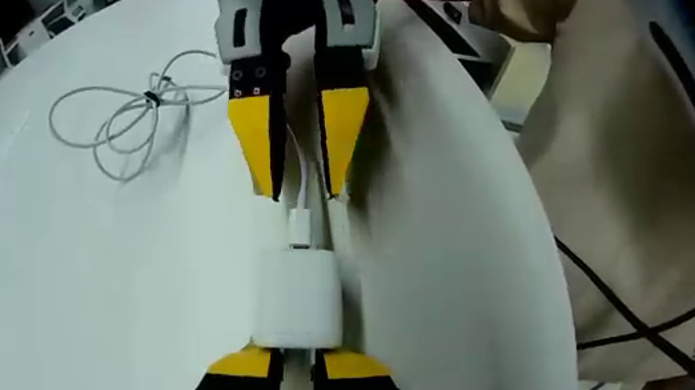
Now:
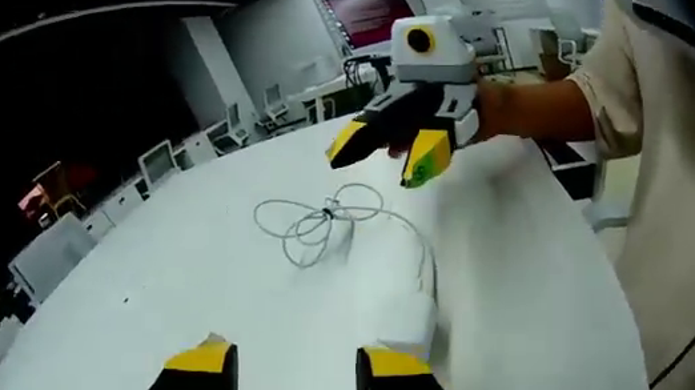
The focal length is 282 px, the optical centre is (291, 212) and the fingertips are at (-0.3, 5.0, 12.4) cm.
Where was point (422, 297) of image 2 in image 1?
[318, 253]
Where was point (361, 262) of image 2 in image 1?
[205, 161]
